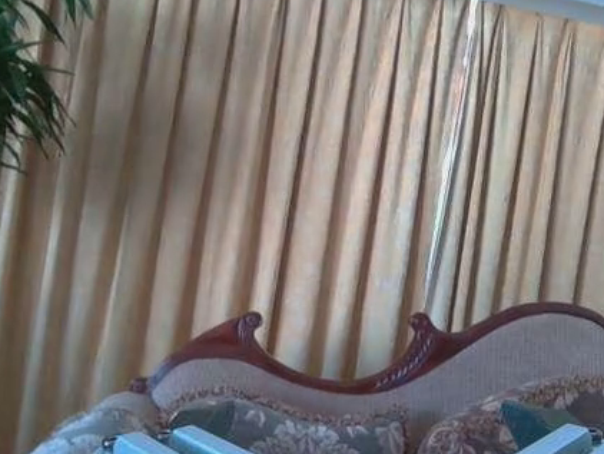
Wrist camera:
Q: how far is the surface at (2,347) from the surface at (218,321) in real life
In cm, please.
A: Roughly 85.2 centimetres.
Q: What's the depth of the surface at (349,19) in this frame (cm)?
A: Close to 248.0 centimetres.
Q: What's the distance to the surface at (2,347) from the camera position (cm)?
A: Depth: 228.2 centimetres.
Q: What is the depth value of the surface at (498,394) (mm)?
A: It's roughly 1659 millimetres from the lens.
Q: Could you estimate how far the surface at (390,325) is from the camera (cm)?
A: That's 235.7 centimetres.
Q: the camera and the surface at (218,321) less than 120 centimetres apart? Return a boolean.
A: false
